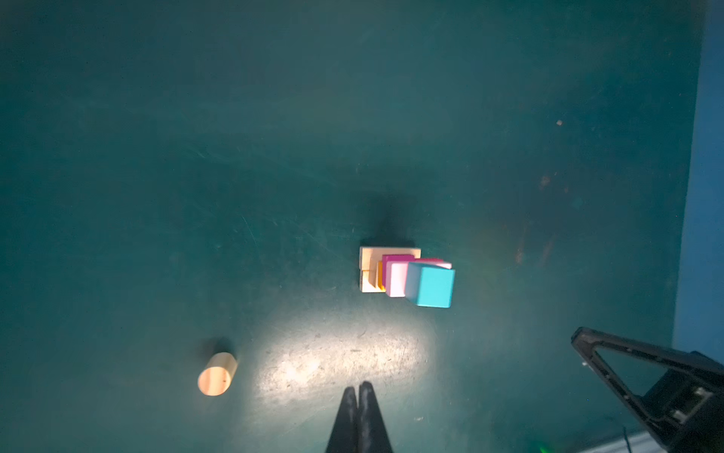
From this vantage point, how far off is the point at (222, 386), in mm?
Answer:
Its depth is about 256 mm.
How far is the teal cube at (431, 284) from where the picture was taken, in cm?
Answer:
The depth is 20.0 cm.
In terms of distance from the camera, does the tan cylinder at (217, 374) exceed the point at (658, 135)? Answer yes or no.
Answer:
No
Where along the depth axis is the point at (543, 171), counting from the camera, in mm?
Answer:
358 mm or so.
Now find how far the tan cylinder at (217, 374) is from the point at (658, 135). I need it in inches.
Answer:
Estimated: 27.4 in.
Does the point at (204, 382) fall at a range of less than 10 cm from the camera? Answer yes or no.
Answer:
No
